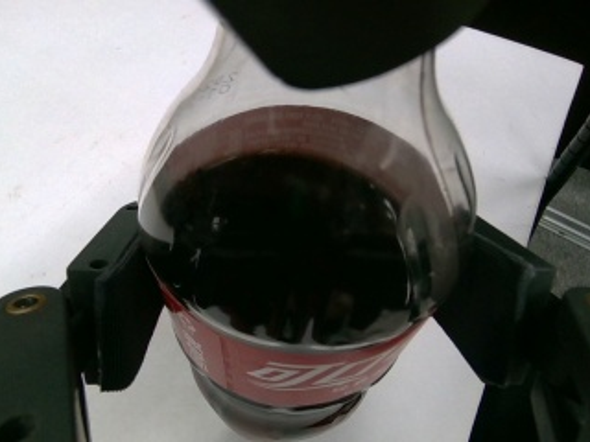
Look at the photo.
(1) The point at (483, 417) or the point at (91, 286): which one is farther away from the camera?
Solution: the point at (483, 417)
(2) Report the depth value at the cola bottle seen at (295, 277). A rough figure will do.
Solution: 69 millimeters
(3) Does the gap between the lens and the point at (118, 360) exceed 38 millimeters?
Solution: yep
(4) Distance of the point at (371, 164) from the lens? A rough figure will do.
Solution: 67 millimeters
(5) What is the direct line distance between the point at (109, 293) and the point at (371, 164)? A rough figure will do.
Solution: 53 millimeters
